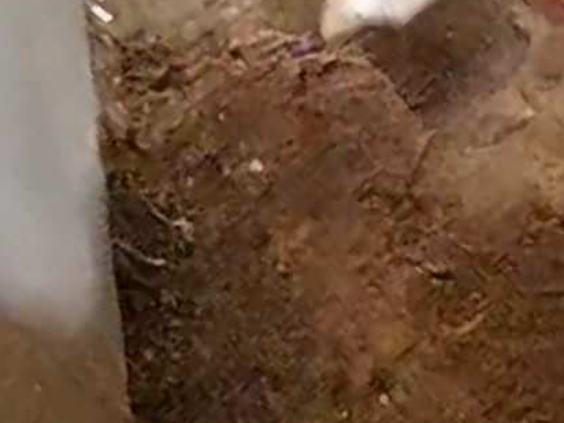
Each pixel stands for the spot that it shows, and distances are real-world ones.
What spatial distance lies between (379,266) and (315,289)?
83 millimetres

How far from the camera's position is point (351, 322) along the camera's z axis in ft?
4.059

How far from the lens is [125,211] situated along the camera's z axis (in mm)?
1272

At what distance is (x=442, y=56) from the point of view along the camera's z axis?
1325 millimetres

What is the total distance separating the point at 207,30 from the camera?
1.369 meters

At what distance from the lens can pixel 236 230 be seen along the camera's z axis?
1267 mm

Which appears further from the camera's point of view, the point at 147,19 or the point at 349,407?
the point at 147,19

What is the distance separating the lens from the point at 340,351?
1227mm

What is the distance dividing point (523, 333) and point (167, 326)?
16.46 inches

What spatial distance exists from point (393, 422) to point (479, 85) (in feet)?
1.407

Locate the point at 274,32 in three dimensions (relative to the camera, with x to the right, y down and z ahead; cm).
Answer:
(-0.9, -22.5, 135.4)

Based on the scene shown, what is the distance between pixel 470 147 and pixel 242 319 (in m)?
0.351

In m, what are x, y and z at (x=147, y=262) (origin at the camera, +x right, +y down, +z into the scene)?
(-0.157, 0.059, 1.240)

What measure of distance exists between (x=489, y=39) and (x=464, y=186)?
0.621ft

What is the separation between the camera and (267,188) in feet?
4.230

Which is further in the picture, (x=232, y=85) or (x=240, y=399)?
(x=232, y=85)

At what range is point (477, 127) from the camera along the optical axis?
1301mm

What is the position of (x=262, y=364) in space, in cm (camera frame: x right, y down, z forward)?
(-2.3, 17.7, 121.5)

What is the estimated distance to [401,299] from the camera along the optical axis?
124.8 cm

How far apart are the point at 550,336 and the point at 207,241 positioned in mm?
423
